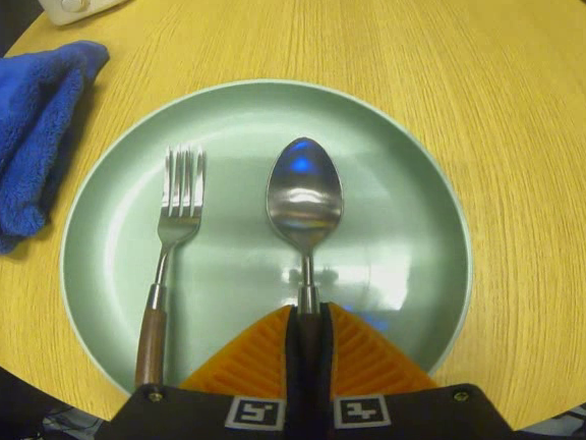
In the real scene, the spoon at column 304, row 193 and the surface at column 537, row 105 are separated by 206 mm, point to point.
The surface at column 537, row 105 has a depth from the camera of 189 mm.
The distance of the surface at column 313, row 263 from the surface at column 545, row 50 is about 315 mm.
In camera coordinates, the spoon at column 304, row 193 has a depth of 160 mm.
